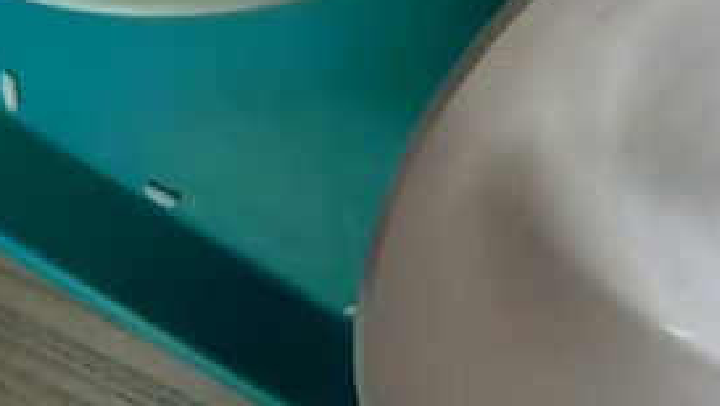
For this image, determine the depth of the teal tray near (138,238).
1) 89 mm 2) 144 mm
2
The spot at pixel (589,344) is how far from the camera?
1) 133 mm 2) 374 mm 3) 265 mm 4) 188 mm
1
how far away is the spot at pixel (568,217) from the camera in this shot
1) 74 mm 2) 129 mm 3) 225 mm 4) 393 mm
2
Which is closer to the camera if you compare the spot at pixel (40,336) and the spot at pixel (692,351)?
1) the spot at pixel (692,351) 2) the spot at pixel (40,336)
1
How far away from the viewer does the spot at pixel (367,3) sit?
1) 238 mm 2) 127 mm
2
